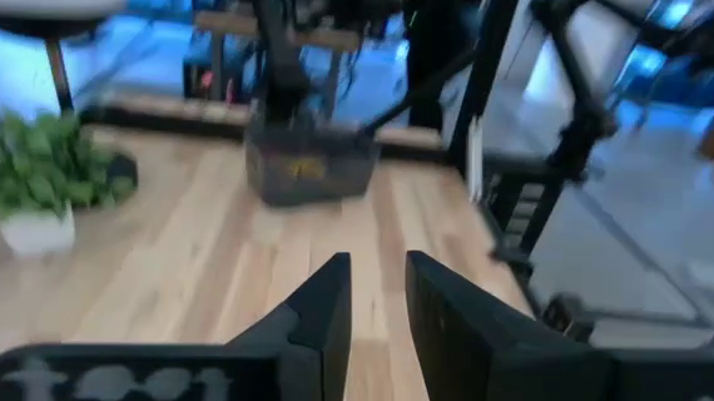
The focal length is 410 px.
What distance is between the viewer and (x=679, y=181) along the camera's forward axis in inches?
128.20

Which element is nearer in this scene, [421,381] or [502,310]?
[502,310]

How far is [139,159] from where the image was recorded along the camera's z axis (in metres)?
0.669

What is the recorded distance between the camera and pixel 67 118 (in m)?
0.434

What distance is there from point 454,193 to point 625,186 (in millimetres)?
2908

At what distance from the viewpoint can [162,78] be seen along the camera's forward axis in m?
3.033

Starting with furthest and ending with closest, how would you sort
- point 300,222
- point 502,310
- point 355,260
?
point 300,222
point 355,260
point 502,310

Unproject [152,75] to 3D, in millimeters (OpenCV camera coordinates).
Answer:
(-1580, -962, 3062)

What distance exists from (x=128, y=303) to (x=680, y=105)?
5080mm

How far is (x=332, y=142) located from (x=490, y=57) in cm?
30.8

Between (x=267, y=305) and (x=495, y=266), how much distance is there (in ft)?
1.054

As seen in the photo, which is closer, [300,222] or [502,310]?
[502,310]

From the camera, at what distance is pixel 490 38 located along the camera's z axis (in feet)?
2.237

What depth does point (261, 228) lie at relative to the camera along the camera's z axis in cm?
56.6

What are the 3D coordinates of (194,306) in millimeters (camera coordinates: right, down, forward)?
(-175, 114, 432)

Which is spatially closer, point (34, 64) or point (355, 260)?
point (355, 260)

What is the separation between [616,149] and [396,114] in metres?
3.630

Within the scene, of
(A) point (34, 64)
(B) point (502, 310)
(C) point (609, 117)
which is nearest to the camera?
(B) point (502, 310)

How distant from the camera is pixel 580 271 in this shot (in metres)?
2.063

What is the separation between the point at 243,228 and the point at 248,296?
12.9cm

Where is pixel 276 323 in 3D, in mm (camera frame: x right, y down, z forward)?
(-13, 20, 67)

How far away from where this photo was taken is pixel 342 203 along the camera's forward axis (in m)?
0.654

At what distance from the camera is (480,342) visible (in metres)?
0.062
